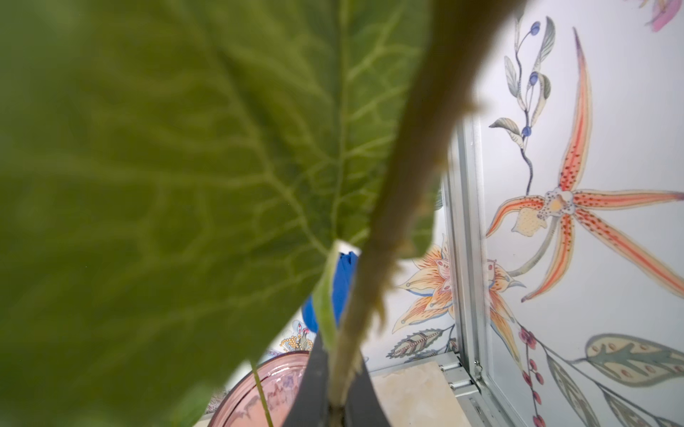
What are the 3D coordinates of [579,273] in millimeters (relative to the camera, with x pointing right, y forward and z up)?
(220, 214, -58)

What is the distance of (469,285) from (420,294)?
0.075m

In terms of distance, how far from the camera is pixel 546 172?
22.6 cm

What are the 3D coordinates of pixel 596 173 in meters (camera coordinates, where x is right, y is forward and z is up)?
(0.204, 0.185, 0.022)

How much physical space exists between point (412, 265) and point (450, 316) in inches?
4.60

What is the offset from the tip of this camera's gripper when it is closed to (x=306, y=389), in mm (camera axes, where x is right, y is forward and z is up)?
(-8, -32, 5)

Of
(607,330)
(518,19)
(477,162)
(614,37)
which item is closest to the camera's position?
(614,37)

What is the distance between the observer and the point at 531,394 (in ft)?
1.015

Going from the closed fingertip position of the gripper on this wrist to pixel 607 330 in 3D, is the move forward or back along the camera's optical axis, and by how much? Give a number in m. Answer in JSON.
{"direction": "forward", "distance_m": 0.105}

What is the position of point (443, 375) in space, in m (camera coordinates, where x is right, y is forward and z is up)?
(0.170, 0.371, -0.248)

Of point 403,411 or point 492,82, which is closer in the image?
point 492,82

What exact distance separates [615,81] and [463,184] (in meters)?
0.176

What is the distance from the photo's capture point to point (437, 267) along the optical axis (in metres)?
0.390

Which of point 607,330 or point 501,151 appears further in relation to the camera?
point 501,151

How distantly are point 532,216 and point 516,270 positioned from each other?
7.4cm

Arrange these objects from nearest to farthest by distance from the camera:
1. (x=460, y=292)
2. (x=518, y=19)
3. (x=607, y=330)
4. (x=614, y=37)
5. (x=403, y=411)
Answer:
(x=614, y=37) < (x=607, y=330) < (x=518, y=19) < (x=403, y=411) < (x=460, y=292)

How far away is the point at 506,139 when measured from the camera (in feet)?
0.868

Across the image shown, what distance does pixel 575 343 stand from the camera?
0.232 meters

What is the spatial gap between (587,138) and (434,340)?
1.178 ft

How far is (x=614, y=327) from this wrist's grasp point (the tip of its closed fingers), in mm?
253

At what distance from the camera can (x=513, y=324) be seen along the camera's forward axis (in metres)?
0.317

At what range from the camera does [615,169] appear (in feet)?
0.567

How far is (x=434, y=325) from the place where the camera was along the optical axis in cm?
41.2

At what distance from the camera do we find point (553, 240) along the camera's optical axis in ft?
0.764

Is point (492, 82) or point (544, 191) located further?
point (492, 82)

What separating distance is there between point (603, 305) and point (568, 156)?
0.119 m

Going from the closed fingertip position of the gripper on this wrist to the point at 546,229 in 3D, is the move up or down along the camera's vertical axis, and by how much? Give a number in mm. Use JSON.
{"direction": "up", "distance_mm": 27}
